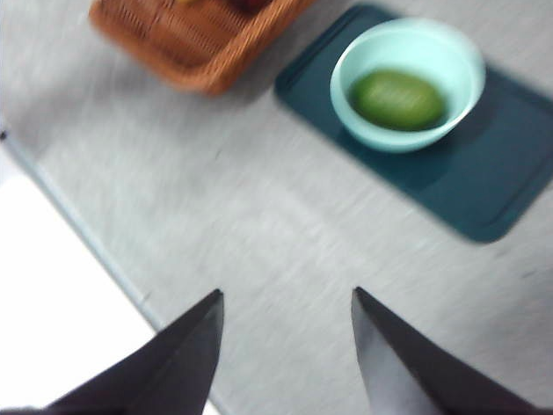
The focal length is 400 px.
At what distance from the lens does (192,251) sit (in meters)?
0.380

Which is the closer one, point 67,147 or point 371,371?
point 371,371

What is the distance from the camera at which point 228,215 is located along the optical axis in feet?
1.263

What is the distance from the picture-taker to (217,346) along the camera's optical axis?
0.373ft

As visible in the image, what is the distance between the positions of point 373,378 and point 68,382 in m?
0.351

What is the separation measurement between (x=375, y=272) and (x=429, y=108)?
0.147m

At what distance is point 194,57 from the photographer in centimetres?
45.2

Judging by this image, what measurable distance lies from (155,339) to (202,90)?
1.149 feet

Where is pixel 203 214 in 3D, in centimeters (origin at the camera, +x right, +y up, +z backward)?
(-7.2, -0.6, -39.1)

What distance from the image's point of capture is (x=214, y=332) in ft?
0.359

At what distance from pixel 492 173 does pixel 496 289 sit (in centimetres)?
10.1

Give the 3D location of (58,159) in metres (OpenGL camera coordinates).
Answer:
(-0.243, 0.054, -0.451)

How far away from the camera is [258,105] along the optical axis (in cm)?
42.3

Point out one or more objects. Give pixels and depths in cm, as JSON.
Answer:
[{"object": "dull dark-green avocado", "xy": [399, 99], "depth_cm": 34.1}, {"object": "bowl", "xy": [406, 51], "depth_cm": 36.8}]

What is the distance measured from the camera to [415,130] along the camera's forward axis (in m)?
0.356

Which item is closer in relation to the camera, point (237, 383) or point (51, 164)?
point (237, 383)

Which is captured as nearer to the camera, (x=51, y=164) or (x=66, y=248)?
(x=66, y=248)

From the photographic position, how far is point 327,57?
425 mm
